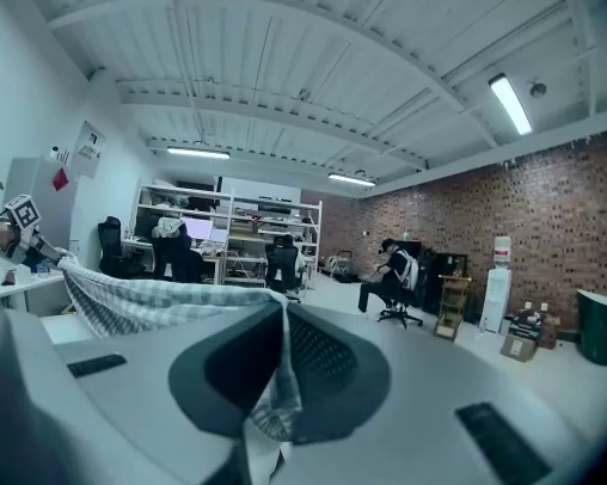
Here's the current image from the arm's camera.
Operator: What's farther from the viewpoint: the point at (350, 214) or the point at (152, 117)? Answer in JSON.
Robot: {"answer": "point at (350, 214)"}
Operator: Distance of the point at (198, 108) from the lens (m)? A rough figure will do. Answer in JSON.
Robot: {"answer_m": 1.7}
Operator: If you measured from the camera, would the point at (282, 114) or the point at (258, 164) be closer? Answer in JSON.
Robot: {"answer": "point at (282, 114)"}
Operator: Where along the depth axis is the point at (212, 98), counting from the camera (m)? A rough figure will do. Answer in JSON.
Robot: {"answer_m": 1.7}
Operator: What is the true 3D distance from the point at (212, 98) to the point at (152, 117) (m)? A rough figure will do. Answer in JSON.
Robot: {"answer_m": 1.3}
